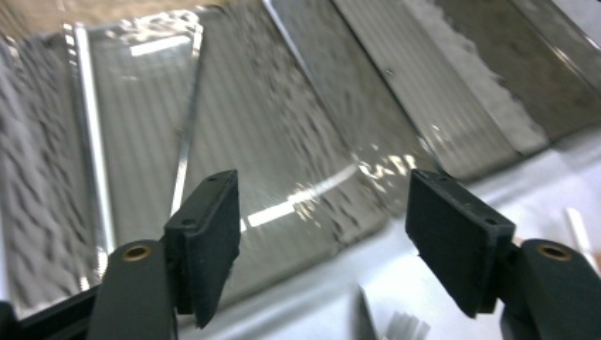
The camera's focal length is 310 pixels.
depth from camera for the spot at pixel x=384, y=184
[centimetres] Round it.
Roughly 24 centimetres.

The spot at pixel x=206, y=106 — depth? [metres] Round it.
Around 0.24 metres.

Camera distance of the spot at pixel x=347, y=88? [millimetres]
The depth is 231 millimetres.

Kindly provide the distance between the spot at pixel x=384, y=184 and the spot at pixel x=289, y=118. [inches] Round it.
Around 4 inches.

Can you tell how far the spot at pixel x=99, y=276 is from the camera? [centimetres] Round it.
About 18 centimetres from the camera.

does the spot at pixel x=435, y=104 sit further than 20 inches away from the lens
No.

